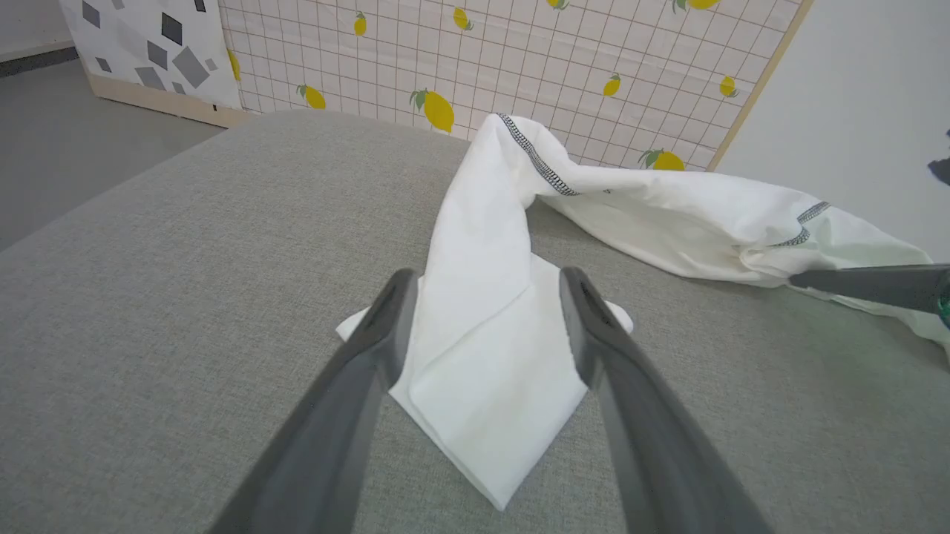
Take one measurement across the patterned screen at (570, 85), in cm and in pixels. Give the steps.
True size ≈ 129.3 cm
Endpoints: (240, 85), (763, 85)
Size in the image = 763 - 240 = 523 px
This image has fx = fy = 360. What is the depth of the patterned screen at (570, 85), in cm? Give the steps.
Distance = focal length · true size / size in the image = 360 · 129.3 / 523 = 89.0 cm
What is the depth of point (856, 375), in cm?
24.5
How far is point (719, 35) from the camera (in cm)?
72.1
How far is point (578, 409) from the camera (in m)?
0.198
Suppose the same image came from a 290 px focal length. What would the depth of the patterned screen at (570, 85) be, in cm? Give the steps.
Distance = focal length · true size / size in the image = 290 · 129.3 / 523 = 71.7 cm
